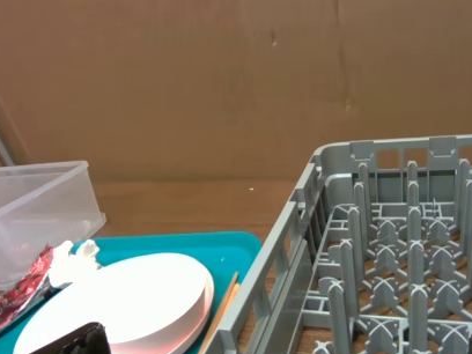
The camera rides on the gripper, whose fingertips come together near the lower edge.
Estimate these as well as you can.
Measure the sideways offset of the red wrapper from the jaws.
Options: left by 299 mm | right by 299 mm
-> left by 299 mm
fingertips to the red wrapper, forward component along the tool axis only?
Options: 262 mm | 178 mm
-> 262 mm
